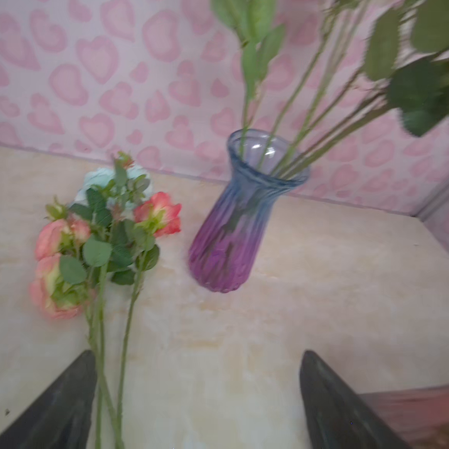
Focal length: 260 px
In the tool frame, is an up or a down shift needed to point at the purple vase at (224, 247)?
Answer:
The gripper should go down.
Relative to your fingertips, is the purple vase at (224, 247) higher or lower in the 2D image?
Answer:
The purple vase at (224, 247) is higher in the 2D image.
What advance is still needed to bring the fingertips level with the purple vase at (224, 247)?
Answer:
Around 9.5 in to go.
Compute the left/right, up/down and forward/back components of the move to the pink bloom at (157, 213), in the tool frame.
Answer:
Move 2.4 in to the left, 4.3 in down and 13.6 in forward.
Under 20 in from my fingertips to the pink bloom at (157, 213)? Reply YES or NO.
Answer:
YES
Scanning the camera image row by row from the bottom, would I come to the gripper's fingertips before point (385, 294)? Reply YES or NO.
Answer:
YES.
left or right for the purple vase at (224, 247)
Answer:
It's right for the purple vase at (224, 247).
